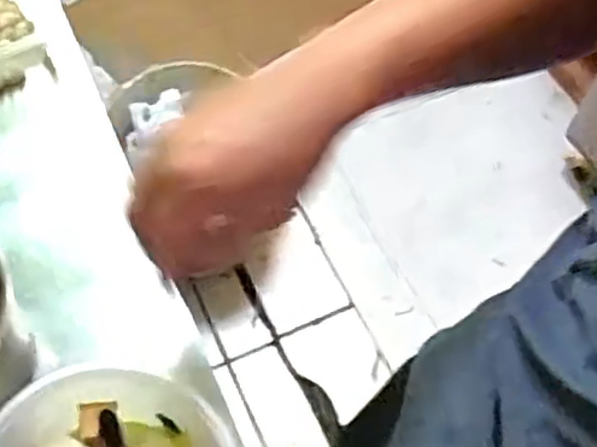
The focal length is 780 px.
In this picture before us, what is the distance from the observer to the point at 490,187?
168.2 centimetres

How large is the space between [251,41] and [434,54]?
6.159 ft

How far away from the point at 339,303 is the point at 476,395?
3.451ft

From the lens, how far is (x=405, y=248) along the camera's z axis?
5.416 feet

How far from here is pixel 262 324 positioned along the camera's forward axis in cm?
147.8

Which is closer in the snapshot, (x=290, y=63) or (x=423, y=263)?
(x=290, y=63)

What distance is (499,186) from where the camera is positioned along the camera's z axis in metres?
1.684

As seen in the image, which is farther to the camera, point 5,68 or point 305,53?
point 5,68

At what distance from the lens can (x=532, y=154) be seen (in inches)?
65.91

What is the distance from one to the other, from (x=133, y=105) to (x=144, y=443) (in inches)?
36.11

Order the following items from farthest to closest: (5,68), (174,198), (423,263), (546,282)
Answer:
(423,263)
(5,68)
(546,282)
(174,198)

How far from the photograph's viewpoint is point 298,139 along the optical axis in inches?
16.12

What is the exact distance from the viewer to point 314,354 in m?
1.505

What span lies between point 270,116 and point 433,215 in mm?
1289

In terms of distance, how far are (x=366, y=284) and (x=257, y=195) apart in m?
1.153

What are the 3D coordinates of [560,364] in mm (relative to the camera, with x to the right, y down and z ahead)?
(124, 67, 387)

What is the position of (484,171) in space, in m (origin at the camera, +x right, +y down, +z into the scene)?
(0.385, -0.109, 1.669)

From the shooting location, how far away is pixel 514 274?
65.31 inches

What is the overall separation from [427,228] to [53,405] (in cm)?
124.6

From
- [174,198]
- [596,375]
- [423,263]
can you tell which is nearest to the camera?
[596,375]

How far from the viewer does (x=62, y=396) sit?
49.3cm

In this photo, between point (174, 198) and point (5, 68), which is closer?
point (174, 198)

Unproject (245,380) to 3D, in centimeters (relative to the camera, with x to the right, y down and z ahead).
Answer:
(-10.3, 29.8, 148.2)
